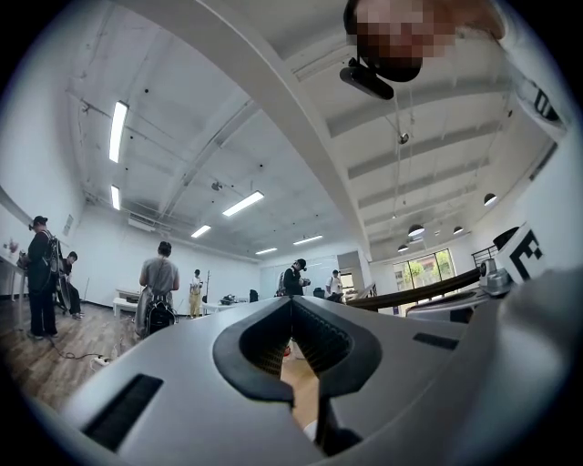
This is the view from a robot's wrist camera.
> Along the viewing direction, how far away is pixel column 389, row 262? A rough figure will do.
Approx. 555 cm
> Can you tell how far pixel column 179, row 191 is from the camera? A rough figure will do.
Approx. 307 cm
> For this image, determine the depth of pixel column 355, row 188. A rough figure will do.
Approx. 386 cm
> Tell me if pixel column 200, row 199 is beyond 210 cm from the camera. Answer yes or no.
Yes
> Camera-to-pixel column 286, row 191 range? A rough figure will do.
Approx. 380 cm
